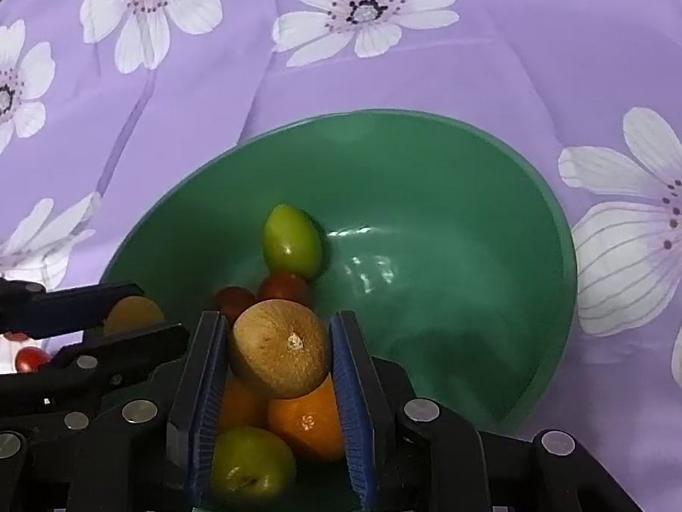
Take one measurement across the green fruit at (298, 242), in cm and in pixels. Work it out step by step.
Real size ~ 3.4 cm
Opposite edges: (263, 234), (321, 248)
Apparent size = sqrt((321 - 263)**2 + (248 - 234)**2) = 60 px
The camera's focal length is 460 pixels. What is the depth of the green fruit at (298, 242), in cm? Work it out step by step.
Distance from the camera = focal length * real size / apparent size = 460 * 3.4 / 60 = 26.1 cm
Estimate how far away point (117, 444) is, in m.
0.067
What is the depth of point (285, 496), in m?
0.142
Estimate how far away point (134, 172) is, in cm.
43.2
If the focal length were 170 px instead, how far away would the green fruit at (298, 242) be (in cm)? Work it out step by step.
Distance from the camera = focal length * real size / apparent size = 170 * 3.4 / 60 = 9.6 cm
